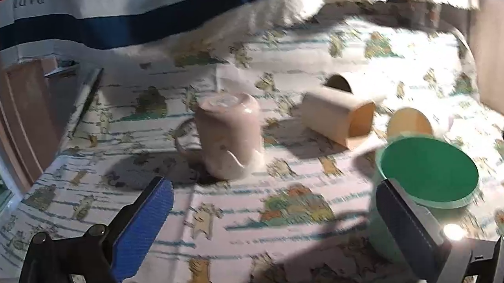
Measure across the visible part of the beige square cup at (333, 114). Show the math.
True size ~ 12.0 cm
Endpoints: (301, 103), (371, 128)
Size in the image = sqrt((371 - 301)**2 + (128 - 103)**2) = 74 px
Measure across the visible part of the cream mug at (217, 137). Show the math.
True size ~ 10.7 cm
Endpoints: (213, 95), (222, 179)
Size in the image = sqrt((222 - 213)**2 + (179 - 95)**2) = 84 px
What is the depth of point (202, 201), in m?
0.257
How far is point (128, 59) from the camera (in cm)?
37.0
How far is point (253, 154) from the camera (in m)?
0.293
